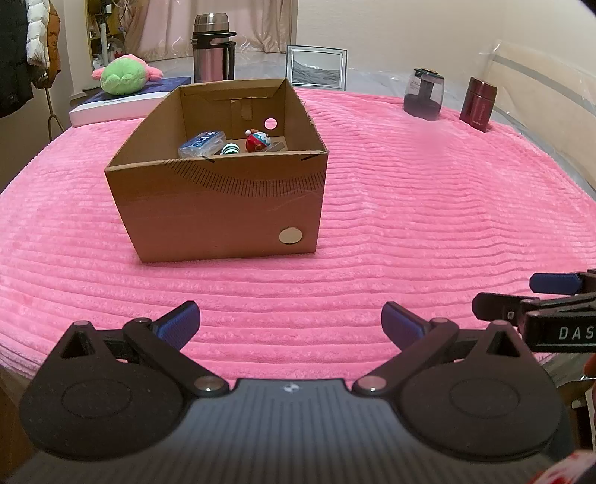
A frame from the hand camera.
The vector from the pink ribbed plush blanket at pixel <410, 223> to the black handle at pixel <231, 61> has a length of 704 mm.
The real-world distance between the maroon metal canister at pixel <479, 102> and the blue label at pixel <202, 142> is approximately 896 mm.
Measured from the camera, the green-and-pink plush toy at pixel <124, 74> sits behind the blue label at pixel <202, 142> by 164 mm.
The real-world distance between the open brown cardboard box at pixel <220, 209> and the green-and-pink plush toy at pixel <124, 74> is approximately 719 mm.
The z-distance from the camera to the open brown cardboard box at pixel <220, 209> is 260 mm.
